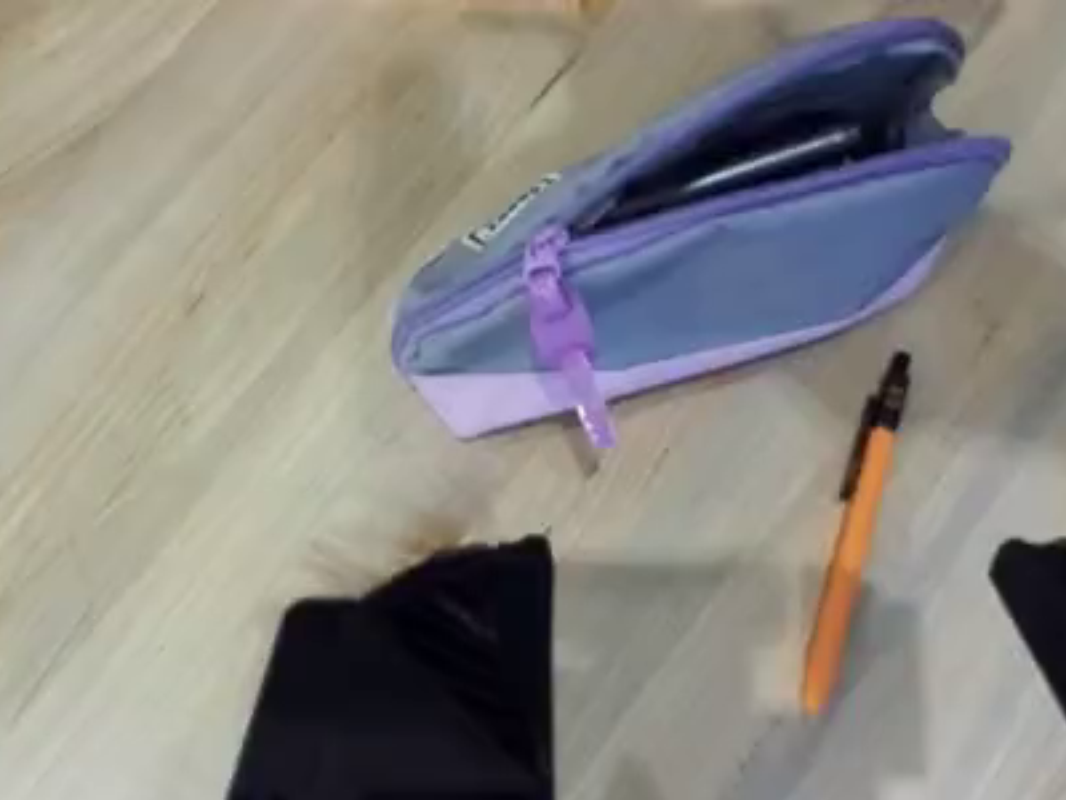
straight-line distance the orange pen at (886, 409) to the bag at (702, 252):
12.2cm
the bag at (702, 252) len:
21.9cm
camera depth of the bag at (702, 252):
30.7cm
